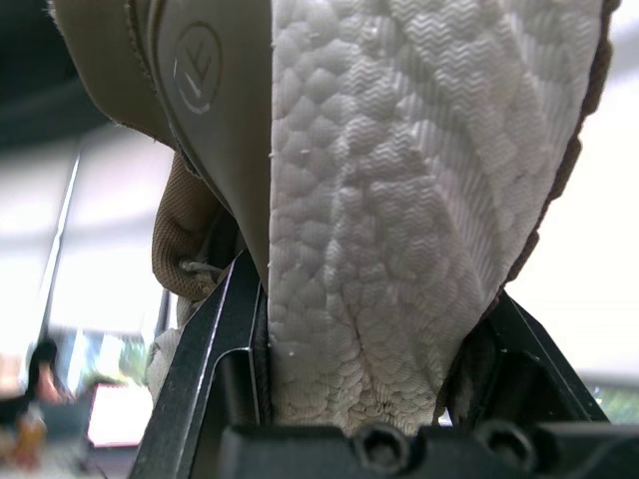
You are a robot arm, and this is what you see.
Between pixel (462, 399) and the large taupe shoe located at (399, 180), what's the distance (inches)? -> 1.7 inches
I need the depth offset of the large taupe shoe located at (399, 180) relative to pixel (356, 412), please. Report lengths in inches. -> -0.8 inches
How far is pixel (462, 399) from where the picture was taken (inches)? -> 2.8 inches
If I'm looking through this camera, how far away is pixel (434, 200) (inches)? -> 2.2 inches
